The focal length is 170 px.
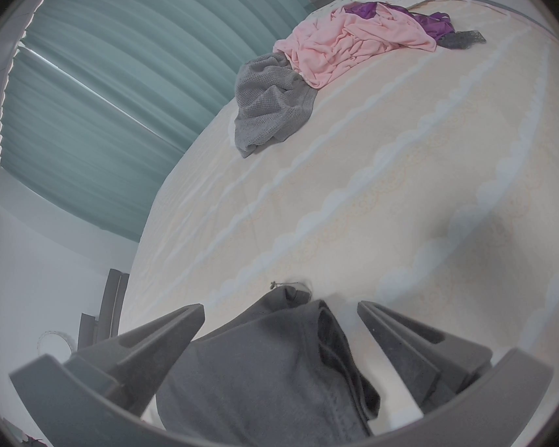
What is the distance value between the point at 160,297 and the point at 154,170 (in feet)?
5.259

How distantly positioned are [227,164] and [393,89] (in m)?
0.304

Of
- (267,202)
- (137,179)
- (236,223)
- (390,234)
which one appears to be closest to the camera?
(390,234)

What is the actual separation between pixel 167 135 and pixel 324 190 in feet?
5.216

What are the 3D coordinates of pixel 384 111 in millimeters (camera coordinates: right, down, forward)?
(107, -113, 136)

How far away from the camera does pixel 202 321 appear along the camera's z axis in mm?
85

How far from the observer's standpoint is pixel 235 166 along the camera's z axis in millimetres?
293

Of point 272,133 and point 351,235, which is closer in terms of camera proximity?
point 351,235

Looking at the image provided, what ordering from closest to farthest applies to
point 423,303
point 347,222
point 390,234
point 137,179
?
point 423,303 → point 390,234 → point 347,222 → point 137,179

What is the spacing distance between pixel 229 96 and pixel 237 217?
1.351 metres

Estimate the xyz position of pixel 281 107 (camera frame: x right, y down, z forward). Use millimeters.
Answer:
(3, -155, 199)

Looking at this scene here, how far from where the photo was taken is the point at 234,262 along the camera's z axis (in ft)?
0.601

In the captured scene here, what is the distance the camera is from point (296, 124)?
8.34 inches

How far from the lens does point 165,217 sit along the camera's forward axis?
543mm

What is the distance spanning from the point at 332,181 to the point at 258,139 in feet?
0.468

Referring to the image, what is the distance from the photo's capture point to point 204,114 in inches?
44.81

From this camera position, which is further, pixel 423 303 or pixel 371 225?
pixel 371 225

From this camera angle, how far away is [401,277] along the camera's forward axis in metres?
0.084

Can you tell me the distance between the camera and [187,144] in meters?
1.286

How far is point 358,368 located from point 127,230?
2713 mm

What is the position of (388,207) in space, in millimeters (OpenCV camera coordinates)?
(75, -11, 105)

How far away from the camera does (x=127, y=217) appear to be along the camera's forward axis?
1.671m

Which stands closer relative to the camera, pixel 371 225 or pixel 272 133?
pixel 371 225
